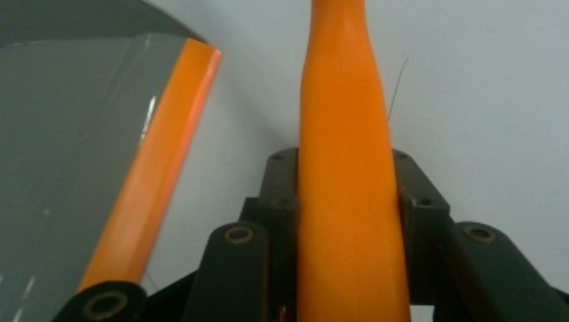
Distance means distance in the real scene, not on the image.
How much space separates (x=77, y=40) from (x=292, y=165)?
0.139 m

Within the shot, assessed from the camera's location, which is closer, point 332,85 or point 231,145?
point 332,85

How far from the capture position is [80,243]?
138 mm

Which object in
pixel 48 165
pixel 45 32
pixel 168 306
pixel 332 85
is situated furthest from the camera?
pixel 45 32

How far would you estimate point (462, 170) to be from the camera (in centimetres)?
15.7

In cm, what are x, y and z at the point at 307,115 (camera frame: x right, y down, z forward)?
(0.6, -1.2, 9.6)

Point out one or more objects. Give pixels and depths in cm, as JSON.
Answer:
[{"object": "handle", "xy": [349, 165], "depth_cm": 8.5}, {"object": "dustpan", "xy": [35, 165], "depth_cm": 14.9}]

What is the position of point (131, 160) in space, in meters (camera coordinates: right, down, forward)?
(-0.063, 0.000, 0.152)

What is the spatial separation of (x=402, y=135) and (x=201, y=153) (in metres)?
0.090

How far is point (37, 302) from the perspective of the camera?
0.130 m

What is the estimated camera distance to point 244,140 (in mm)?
158

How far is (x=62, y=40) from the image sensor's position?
0.571ft

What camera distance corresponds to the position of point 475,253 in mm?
64

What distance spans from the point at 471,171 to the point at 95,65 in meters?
0.178

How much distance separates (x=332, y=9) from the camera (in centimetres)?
11.0

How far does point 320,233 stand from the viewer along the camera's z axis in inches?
3.07

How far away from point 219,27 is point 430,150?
0.119 meters

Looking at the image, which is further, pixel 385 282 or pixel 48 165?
pixel 48 165
